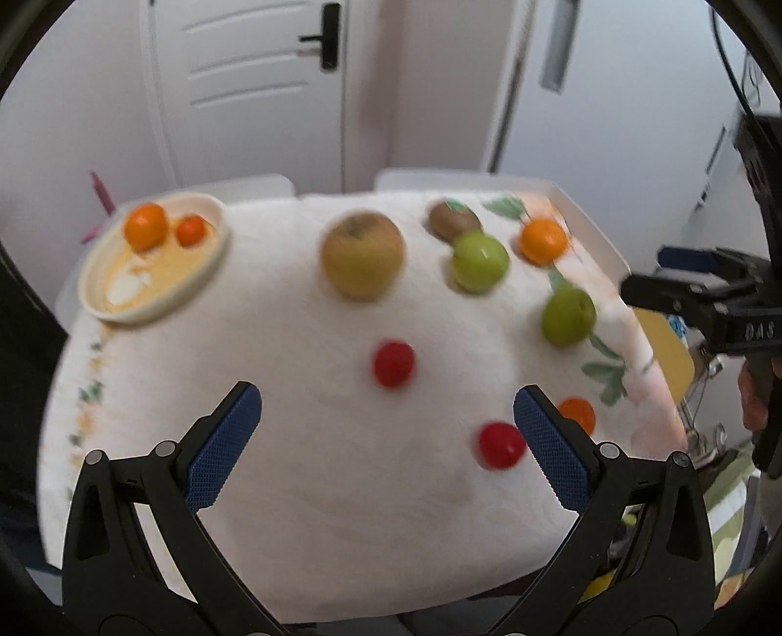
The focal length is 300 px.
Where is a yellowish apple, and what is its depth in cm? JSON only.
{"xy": [363, 255], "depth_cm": 22.1}
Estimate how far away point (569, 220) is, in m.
0.355
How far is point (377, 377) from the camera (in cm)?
20.4
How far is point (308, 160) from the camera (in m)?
1.120
